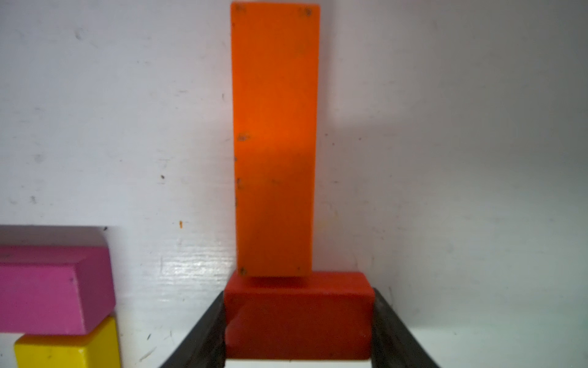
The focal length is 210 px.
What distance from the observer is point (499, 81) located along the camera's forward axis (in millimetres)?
78

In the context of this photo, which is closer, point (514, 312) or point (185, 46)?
point (185, 46)

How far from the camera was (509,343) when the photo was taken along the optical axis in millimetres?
100

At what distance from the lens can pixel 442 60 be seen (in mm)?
76

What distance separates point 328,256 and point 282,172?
43mm

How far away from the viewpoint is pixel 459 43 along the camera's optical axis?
7.5 centimetres

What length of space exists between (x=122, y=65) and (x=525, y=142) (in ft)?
0.51

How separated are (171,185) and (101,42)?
5.0cm

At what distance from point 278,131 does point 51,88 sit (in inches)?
3.22

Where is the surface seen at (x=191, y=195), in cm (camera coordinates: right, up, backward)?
(-4.0, -0.5, -8.1)

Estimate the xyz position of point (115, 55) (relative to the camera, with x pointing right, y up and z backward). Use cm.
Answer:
(-6.1, 4.1, -7.1)

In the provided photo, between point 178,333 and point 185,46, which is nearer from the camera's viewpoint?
point 185,46

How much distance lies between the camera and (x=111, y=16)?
0.226 feet

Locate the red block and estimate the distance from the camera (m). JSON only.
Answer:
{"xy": [298, 328], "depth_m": 0.075}

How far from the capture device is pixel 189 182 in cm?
8.0

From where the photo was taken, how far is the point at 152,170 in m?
0.08

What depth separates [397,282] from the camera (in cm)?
9.2

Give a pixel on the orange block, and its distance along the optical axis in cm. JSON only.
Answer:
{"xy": [275, 140], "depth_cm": 6.6}
